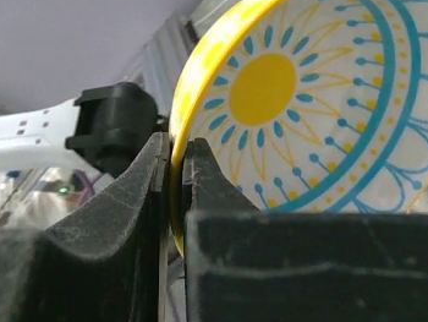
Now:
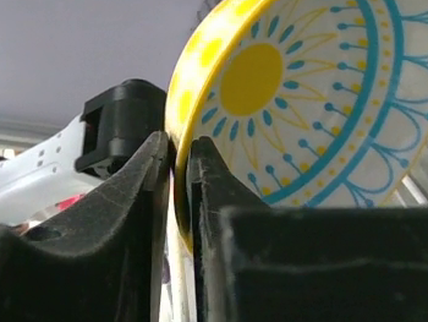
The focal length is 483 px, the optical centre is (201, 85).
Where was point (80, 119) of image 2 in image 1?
[73, 103]
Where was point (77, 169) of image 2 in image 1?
[67, 147]
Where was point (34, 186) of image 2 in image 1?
[8, 152]
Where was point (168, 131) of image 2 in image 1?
moved
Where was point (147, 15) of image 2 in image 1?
[114, 21]
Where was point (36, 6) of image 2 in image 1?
out of view
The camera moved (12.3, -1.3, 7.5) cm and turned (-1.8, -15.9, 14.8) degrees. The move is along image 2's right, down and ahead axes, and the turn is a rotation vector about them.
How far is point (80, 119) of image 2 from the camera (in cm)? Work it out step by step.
In image 1: (73, 103)
Lens distortion: small
With the camera's turn undone = (73, 103) rotated by (1.8, 15.9, -14.8) degrees = (215, 102)
Parallax in x = 215 - 80 = 135 px
Pixels from centre = 215 - 201 = 14 px
Depth = (focal length * move right - pixels from centre * move ahead) / parallax = (483 * 12.3 - 14 * 7.5) / 135 = (5940.9 - 105) / 135 = 5835.9 / 135 = 43.2 cm
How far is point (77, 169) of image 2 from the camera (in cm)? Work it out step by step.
In image 1: (67, 147)
Lens distortion: small
With the camera's turn undone = (67, 147) rotated by (1.8, 15.9, -14.8) degrees = (221, 144)
Parallax in x = 221 - 77 = 144 px
Pixels from centre = 221 - 201 = 20 px
Depth = (focal length * move right - pixels from centre * move ahead) / parallax = (483 * 12.3 - 20 * 7.5) / 144 = (5940.9 - 150) / 144 = 5790.9 / 144 = 40.2 cm
